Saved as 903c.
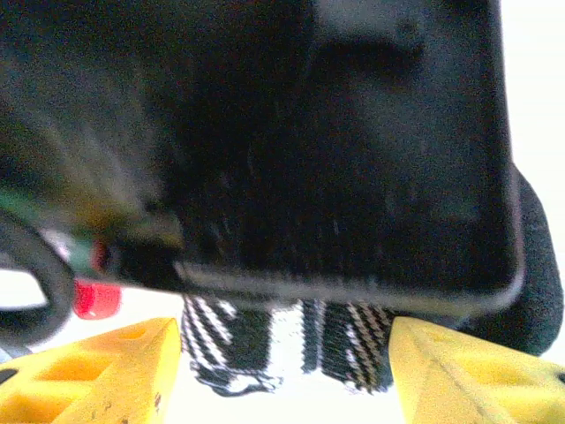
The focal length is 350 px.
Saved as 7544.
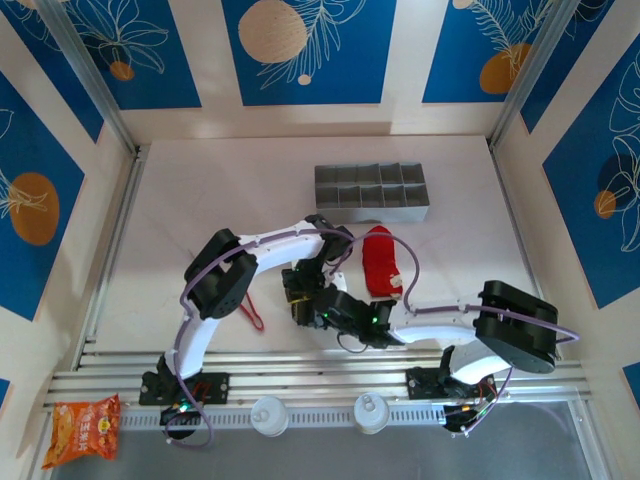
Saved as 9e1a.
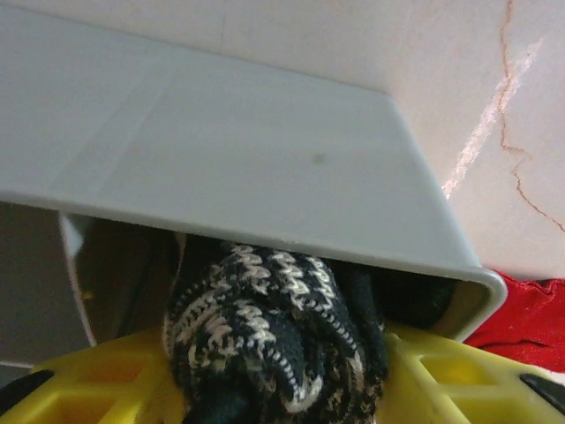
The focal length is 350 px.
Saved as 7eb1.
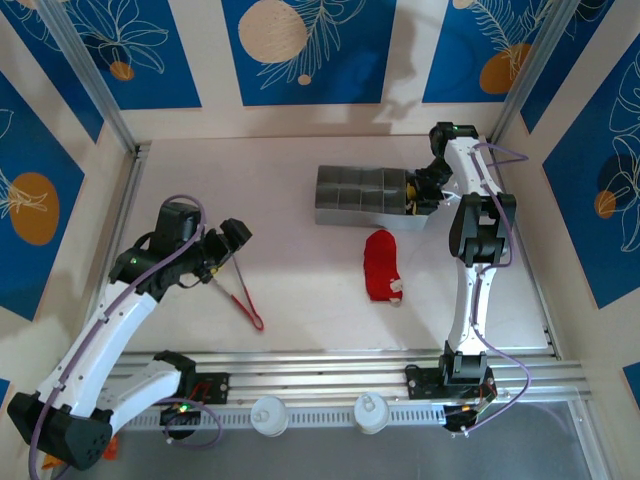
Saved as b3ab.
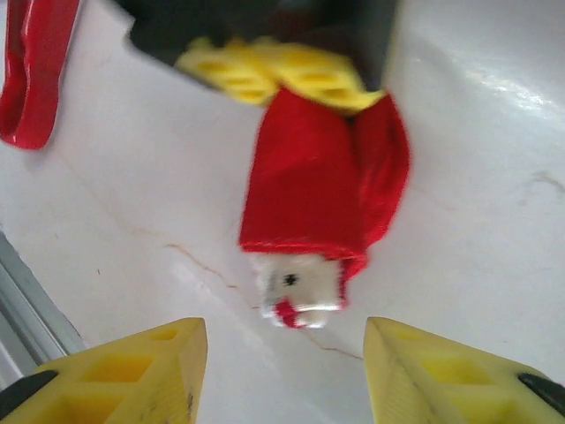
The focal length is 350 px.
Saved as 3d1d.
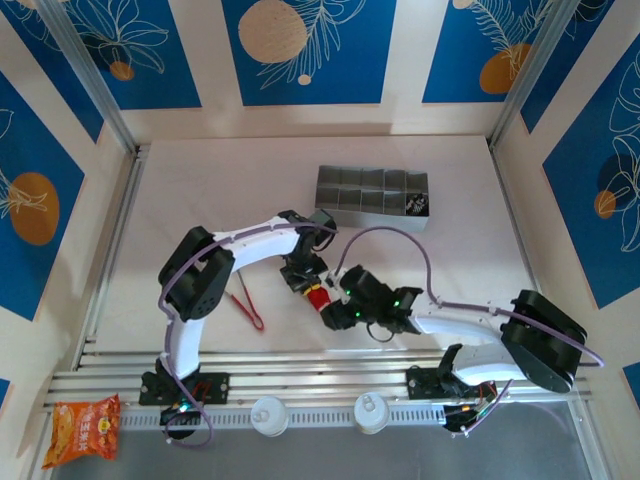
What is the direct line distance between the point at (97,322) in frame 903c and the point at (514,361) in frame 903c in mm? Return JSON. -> {"answer_mm": 206}
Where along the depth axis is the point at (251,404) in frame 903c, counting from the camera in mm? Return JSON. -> {"answer_mm": 146}
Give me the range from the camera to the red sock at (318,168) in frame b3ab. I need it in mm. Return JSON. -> {"answer_mm": 102}
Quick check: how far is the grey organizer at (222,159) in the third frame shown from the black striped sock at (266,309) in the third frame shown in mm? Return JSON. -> {"answer_mm": 31}
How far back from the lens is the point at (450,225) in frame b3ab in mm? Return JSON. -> {"answer_mm": 120}
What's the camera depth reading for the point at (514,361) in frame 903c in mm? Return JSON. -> {"answer_mm": 66}
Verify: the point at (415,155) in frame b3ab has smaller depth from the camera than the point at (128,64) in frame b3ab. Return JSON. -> {"answer": true}
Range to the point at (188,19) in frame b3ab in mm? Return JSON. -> {"answer_mm": 70}
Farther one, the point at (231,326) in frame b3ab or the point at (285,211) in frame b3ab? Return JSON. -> {"answer": "point at (231,326) in frame b3ab"}
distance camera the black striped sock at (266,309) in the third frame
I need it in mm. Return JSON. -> {"answer_mm": 60}
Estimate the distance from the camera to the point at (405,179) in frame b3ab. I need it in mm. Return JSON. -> {"answer_mm": 115}
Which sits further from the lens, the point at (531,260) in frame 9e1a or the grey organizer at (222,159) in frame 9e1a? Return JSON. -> {"answer": "point at (531,260) in frame 9e1a"}
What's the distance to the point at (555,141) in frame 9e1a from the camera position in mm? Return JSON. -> {"answer_mm": 129}
